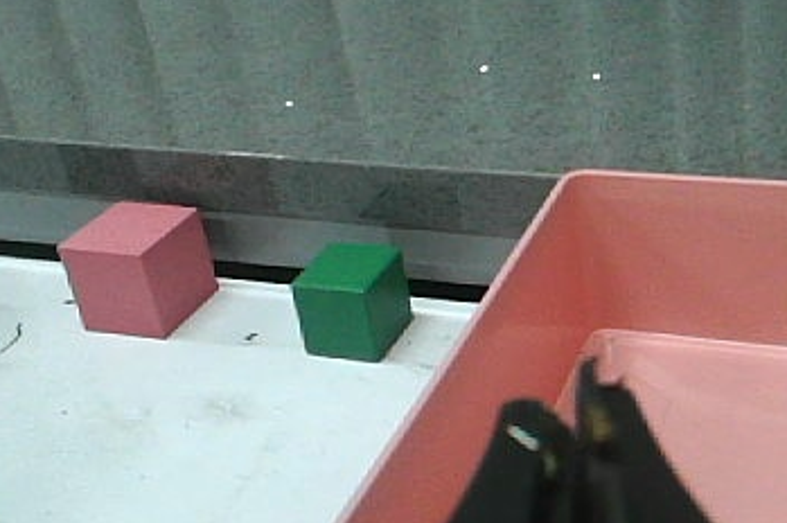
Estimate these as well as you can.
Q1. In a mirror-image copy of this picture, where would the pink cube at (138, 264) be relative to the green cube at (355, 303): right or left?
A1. Right

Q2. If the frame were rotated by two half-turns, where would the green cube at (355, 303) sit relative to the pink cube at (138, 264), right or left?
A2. Right

